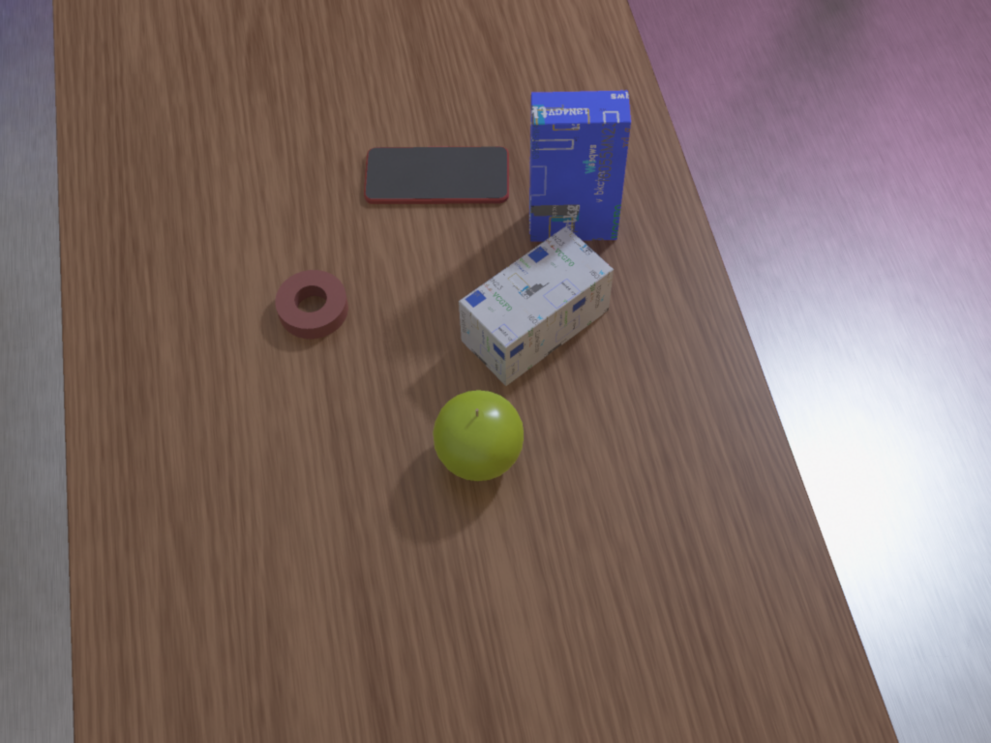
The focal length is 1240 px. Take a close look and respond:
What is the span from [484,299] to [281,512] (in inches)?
10.57

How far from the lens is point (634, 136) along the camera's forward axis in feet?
4.38

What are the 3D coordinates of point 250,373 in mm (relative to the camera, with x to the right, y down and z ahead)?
(-236, 2, 1191)

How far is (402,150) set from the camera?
132.0 centimetres

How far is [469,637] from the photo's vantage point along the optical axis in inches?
41.53

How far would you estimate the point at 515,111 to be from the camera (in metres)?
1.36

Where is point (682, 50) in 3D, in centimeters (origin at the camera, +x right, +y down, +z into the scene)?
(36.7, -62.8, 242.1)

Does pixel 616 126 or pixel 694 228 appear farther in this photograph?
pixel 694 228

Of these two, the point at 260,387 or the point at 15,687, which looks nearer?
the point at 260,387

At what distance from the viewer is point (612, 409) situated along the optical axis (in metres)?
1.17

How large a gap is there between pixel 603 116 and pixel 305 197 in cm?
35.2

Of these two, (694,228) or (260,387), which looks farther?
(694,228)

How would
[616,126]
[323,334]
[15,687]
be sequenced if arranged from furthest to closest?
1. [15,687]
2. [323,334]
3. [616,126]

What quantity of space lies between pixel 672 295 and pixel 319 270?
351 mm

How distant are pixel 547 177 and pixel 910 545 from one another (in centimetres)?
102.4

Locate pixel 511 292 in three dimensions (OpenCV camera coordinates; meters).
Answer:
(0.015, -0.073, 1.150)

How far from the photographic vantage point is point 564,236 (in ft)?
3.88

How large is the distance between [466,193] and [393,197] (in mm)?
77

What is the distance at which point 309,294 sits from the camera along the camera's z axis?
1.23m

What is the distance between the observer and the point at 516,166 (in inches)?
51.85

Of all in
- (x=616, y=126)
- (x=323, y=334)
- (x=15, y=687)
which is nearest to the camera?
(x=616, y=126)

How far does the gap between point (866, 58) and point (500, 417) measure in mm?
1638

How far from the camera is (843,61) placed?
2.40 meters
